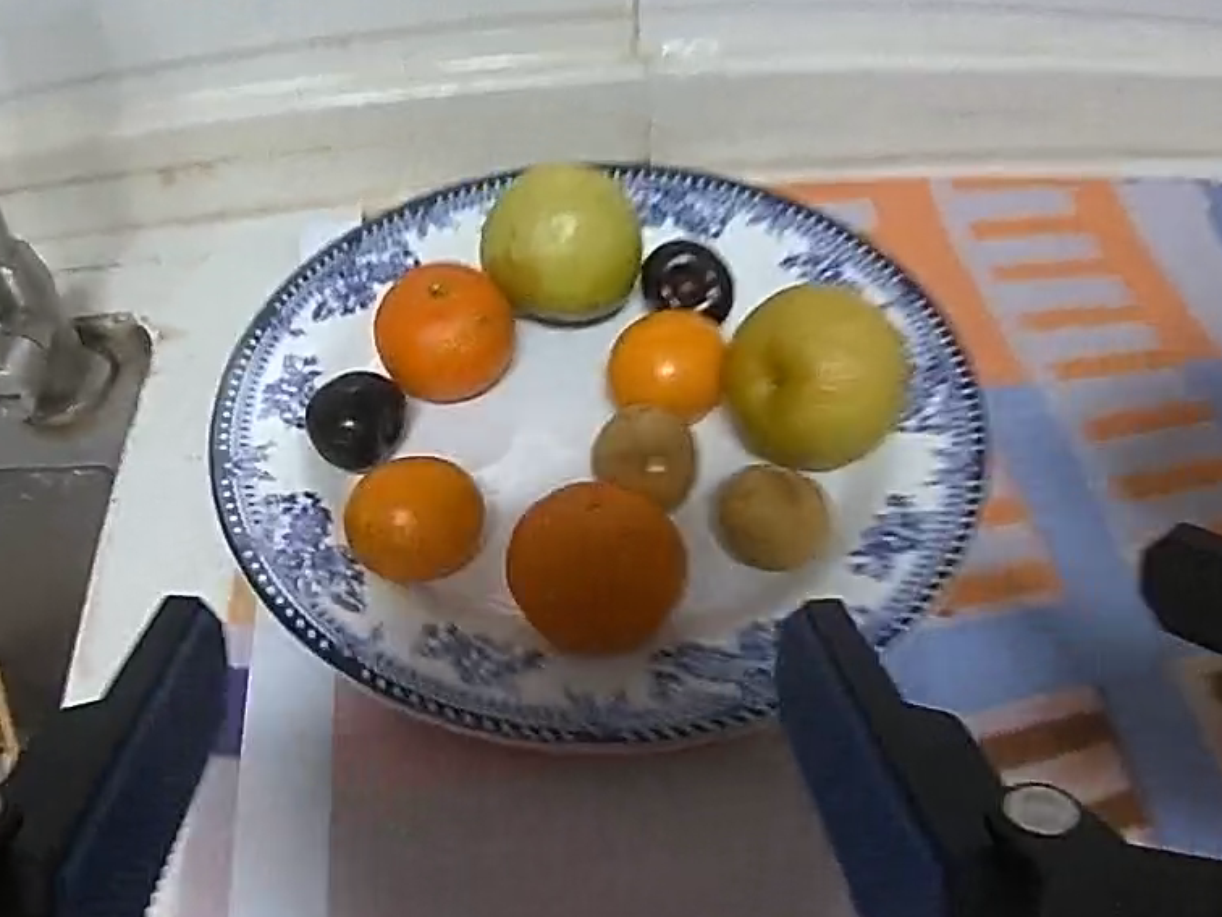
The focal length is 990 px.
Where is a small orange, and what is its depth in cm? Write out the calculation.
Position in the image: (445, 321)
Edge pixels: (374, 332), (513, 332)
Size in the image = 513 - 374 = 139 px
Actual size ~ 3.9 cm
Depth = focal length * actual size / size in the image = 990 * 3.9 / 139 = 27.8 cm
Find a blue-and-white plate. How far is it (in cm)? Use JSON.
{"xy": [445, 649], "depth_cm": 22.1}
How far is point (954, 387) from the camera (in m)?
0.27
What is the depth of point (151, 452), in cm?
29.0
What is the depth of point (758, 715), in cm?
19.9
